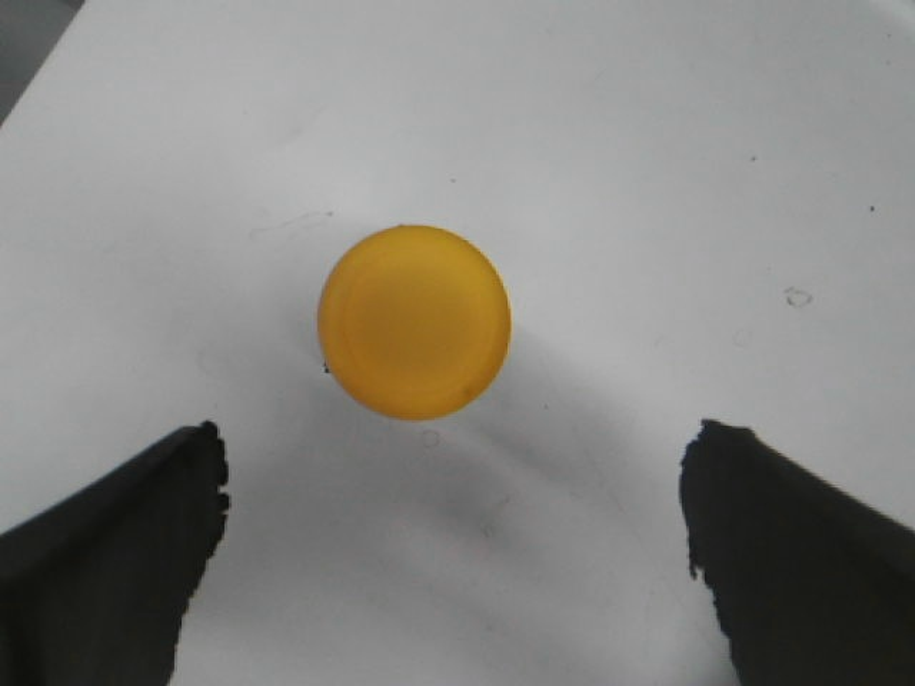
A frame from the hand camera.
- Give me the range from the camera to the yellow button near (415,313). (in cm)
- I'd say 13.8 centimetres.
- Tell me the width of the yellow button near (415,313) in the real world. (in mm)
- Around 38 millimetres, I'd say.
